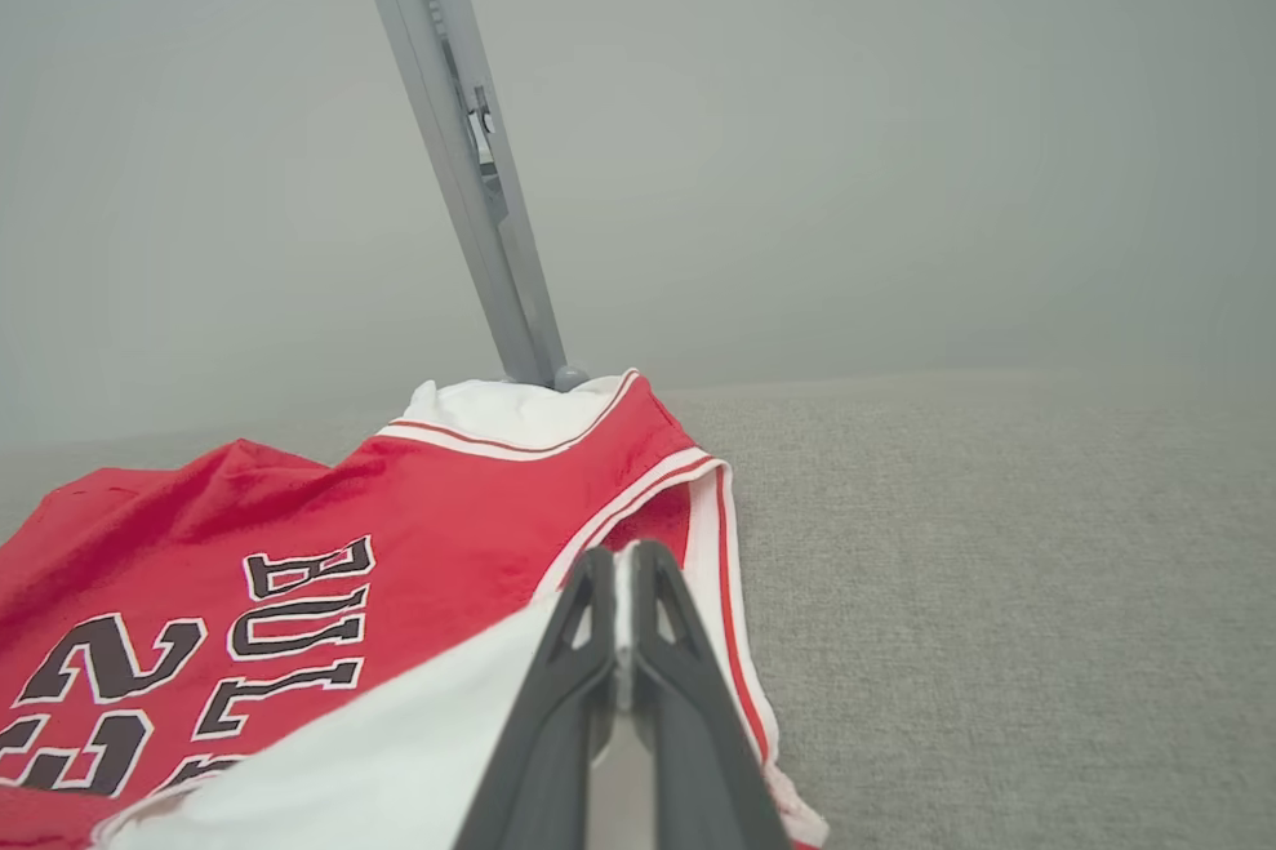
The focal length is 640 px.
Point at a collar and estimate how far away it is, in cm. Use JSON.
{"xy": [542, 450], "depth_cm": 31.6}
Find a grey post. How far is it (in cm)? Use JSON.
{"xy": [475, 186], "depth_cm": 58.5}
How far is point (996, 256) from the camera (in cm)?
51.6
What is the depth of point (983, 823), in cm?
15.9
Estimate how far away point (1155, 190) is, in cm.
45.7
